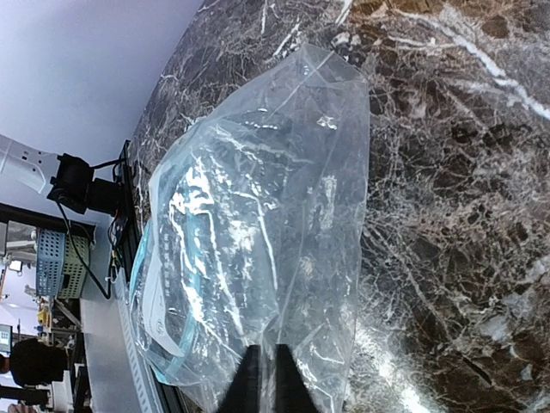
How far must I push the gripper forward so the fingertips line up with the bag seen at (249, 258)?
2.0 inches
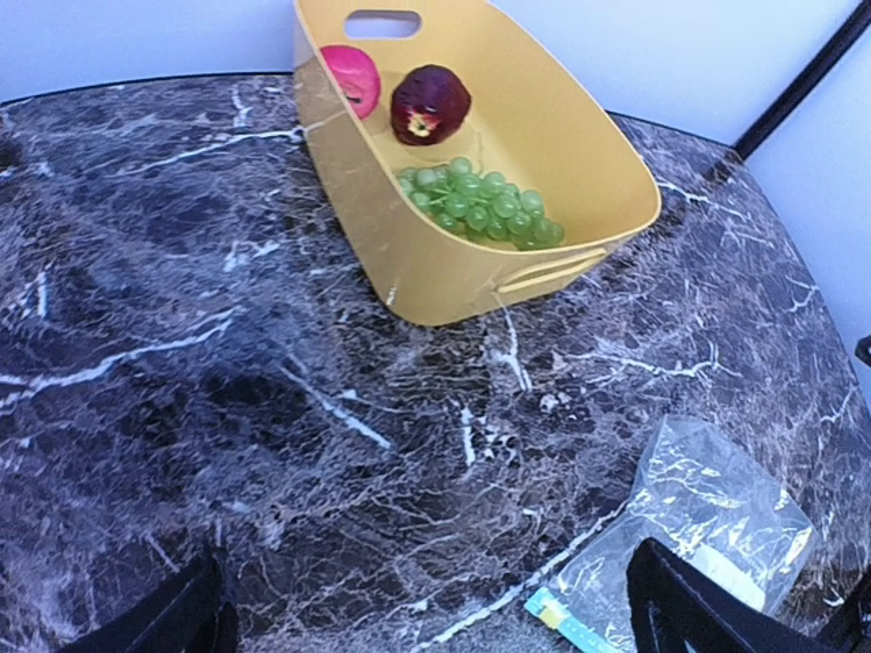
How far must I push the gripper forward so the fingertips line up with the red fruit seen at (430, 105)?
13.2 inches
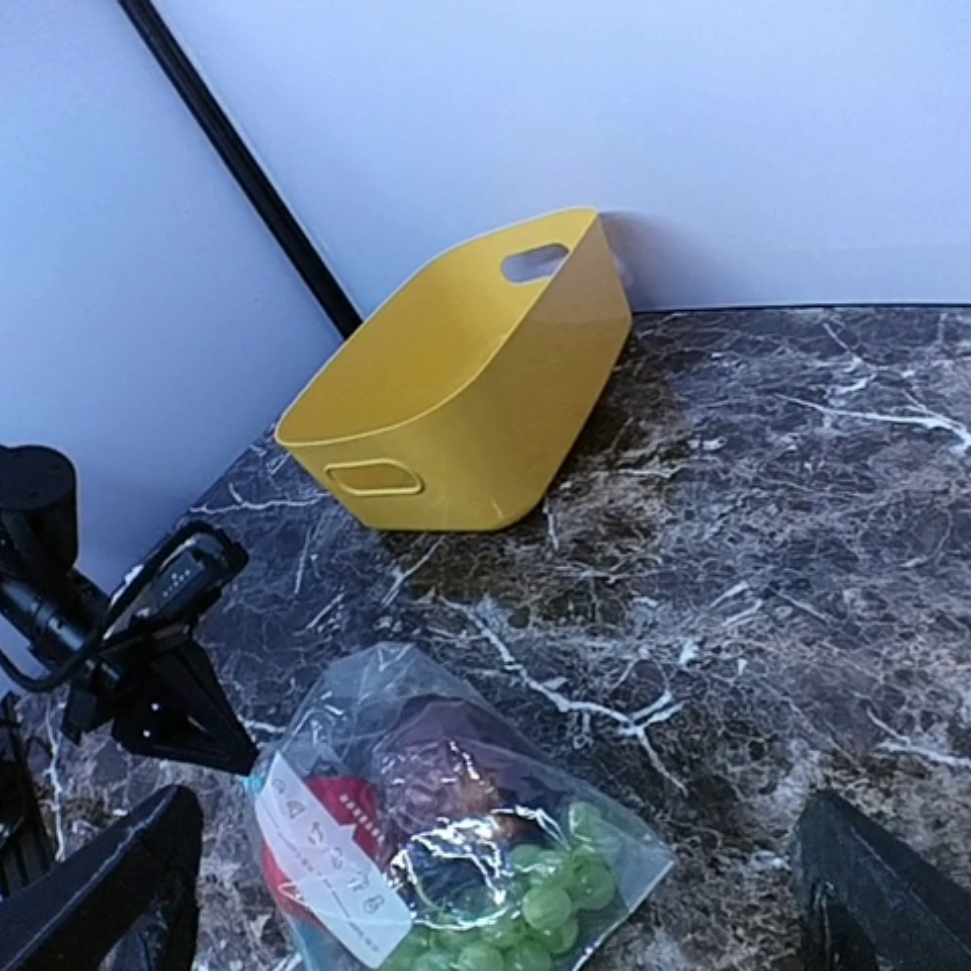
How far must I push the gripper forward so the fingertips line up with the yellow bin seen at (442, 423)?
13.0 inches
